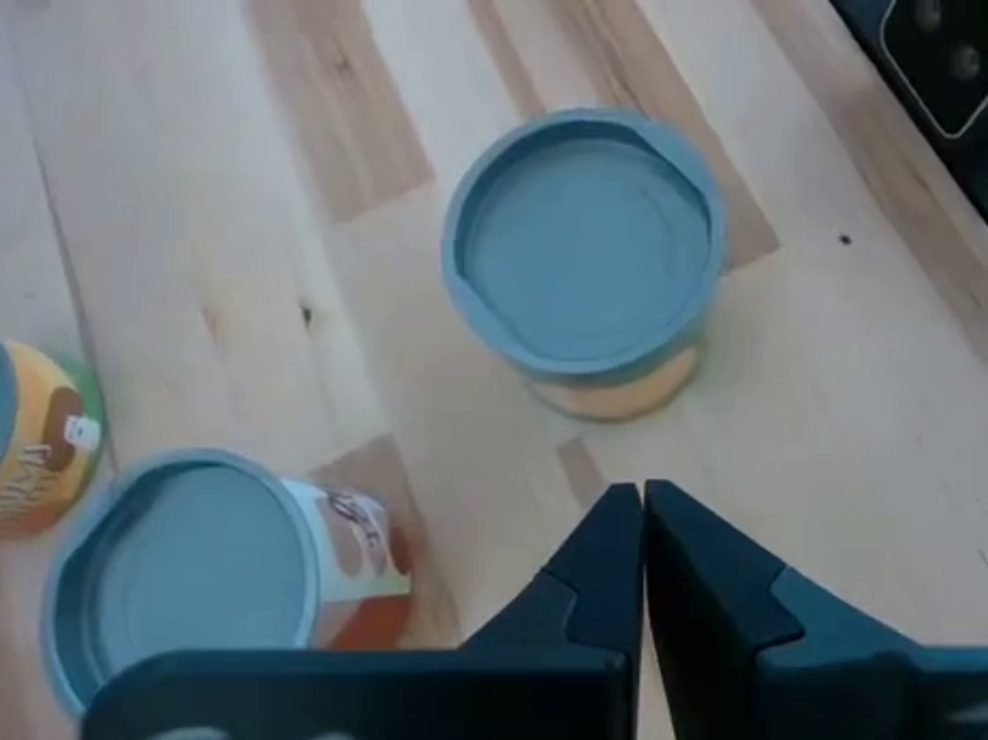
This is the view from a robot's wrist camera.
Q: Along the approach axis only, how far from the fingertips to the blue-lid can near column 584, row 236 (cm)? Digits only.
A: 6.9
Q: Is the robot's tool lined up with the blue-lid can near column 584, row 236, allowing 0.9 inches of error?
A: no
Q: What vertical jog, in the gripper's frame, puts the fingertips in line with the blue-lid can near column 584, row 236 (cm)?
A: up: 3.4
